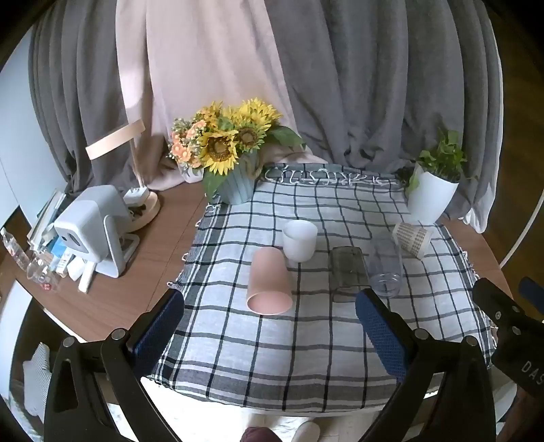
**Question:** So how far away from us is the checked cloth at x=272, y=340 in this picture? (in inches)
**Answer:** Maybe 12.0 inches.

**Question:** Is distance camera to the white cup at x=300, y=240 smaller than 12 inches?
**Answer:** No

**Question:** Tell me how far into the scene the patterned paper cup at x=412, y=238 sits, measured from the camera. (in inches)
**Answer:** Roughly 15.0 inches.

**Question:** From where the camera stands, is the sunflower pot at x=235, y=185 or the pink cup at x=269, y=281 closer?
**Answer:** Closer: the pink cup

**Question:** Distance of the white plant pot at x=430, y=197 from camera < 30 inches?
**Answer:** Yes

